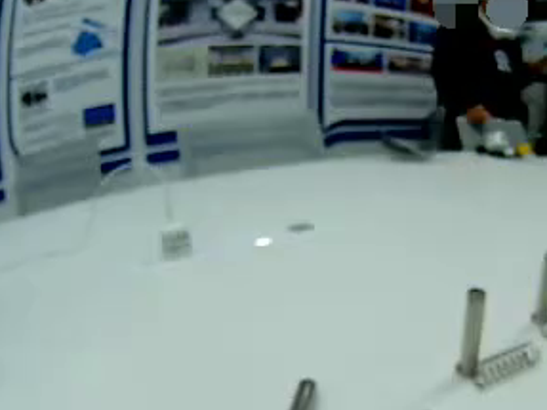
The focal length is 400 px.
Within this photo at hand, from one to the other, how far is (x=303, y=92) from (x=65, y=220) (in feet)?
5.824

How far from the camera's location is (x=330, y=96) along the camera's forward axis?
7.781ft

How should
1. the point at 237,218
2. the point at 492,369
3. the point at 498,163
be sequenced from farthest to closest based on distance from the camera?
1. the point at 498,163
2. the point at 237,218
3. the point at 492,369

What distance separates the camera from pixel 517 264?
0.364 m

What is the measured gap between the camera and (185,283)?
40.5cm

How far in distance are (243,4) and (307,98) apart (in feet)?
2.242

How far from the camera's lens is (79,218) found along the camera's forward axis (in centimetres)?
77.8

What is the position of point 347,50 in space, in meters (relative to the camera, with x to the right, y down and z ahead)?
(0.393, -0.950, 2.338)

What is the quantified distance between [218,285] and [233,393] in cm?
16.6

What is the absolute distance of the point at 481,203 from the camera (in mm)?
618

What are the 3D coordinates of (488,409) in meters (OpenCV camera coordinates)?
(0.114, 0.113, 0.180)

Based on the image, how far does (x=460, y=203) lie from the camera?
624mm

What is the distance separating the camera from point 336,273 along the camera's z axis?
1.271 feet

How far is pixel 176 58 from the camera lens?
201.6cm

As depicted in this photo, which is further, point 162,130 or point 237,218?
point 162,130

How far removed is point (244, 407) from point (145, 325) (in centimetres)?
14.7

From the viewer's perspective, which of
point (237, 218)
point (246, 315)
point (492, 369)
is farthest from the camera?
point (237, 218)

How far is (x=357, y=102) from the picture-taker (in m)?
2.436

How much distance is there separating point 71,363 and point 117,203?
0.625 meters

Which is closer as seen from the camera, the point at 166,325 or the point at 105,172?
the point at 166,325

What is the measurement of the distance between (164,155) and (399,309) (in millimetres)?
1968

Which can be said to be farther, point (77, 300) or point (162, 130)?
point (162, 130)

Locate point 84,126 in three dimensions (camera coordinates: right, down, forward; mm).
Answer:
(-1000, -420, 1915)
